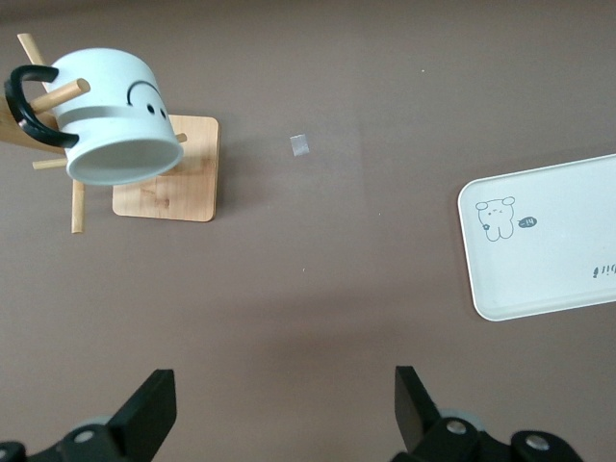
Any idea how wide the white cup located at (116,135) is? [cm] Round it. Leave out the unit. 10
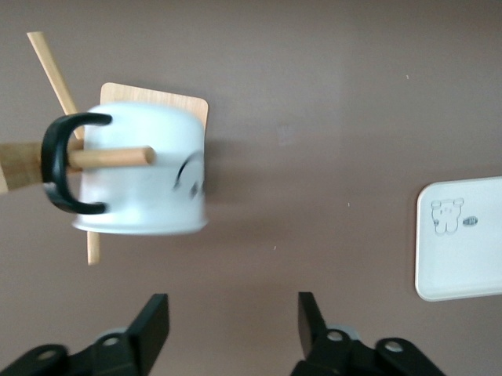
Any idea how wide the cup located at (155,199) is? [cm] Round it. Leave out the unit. 10
